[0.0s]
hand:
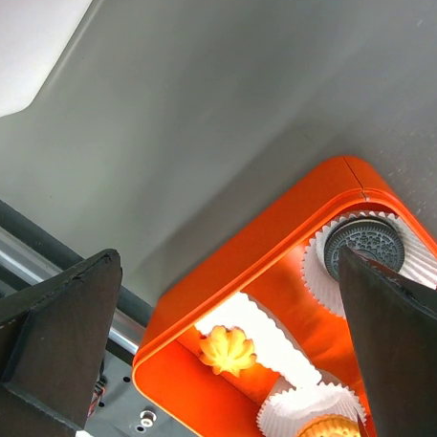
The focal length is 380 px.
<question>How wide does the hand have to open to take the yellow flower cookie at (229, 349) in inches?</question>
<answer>Approx. 1.5 in</answer>
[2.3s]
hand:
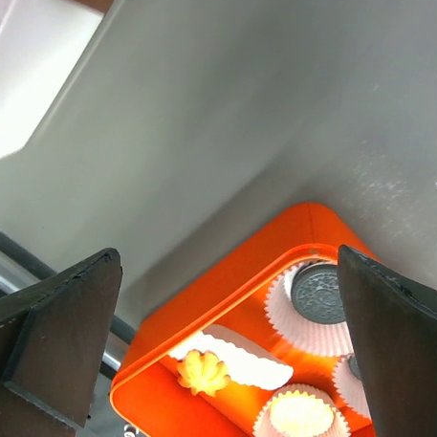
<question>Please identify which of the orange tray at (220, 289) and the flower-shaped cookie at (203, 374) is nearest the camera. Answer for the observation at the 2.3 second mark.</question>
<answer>The orange tray</answer>
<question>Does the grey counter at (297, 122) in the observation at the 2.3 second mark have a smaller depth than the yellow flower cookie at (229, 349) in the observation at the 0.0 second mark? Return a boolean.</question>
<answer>True</answer>
